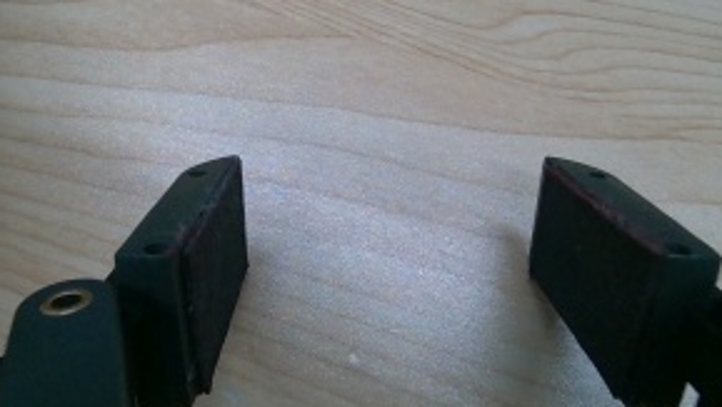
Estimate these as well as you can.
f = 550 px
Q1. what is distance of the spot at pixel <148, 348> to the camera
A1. 0.069 meters

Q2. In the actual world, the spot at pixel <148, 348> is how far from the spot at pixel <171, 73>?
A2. 0.082 meters

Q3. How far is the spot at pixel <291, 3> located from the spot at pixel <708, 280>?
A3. 0.115 meters

